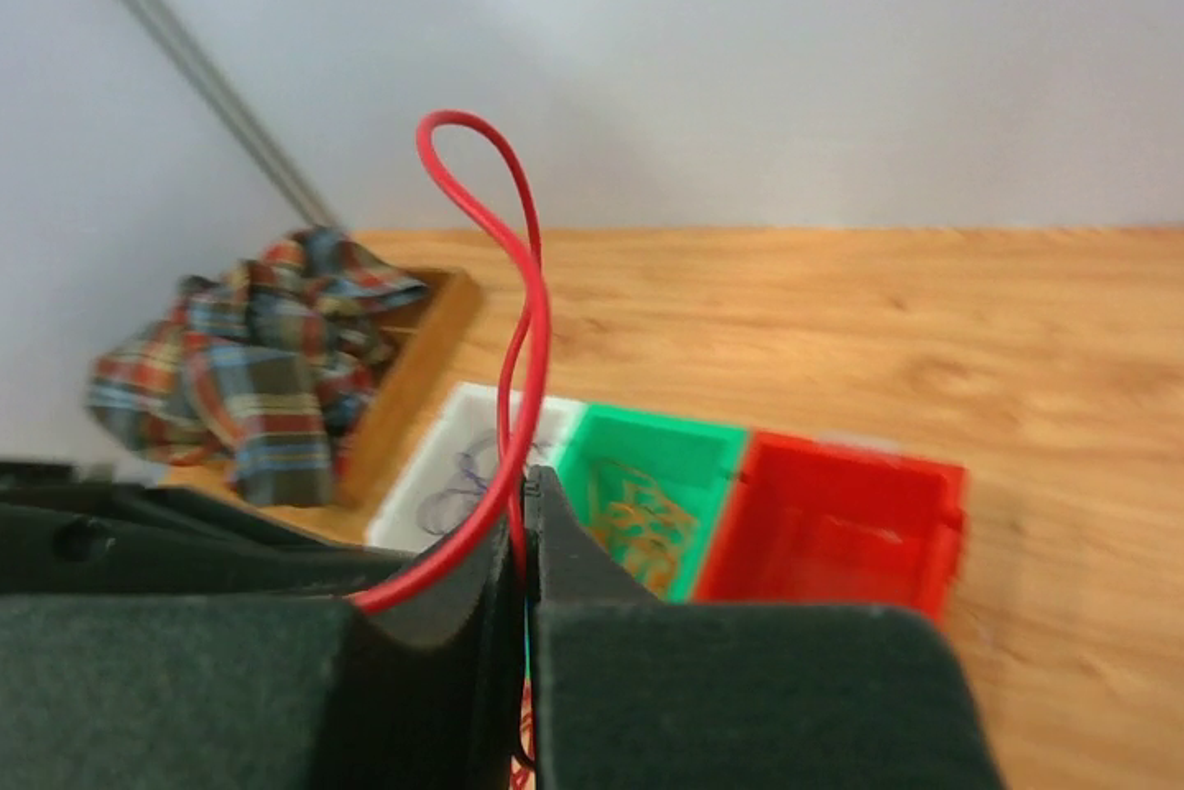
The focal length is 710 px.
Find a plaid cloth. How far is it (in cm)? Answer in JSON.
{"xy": [239, 382], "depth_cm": 59.7}
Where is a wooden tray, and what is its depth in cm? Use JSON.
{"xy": [428, 325], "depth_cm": 69.3}
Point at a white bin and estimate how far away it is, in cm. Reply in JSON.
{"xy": [436, 489], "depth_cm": 54.8}
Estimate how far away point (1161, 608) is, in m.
0.367
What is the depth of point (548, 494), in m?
0.125
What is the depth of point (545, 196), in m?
0.756
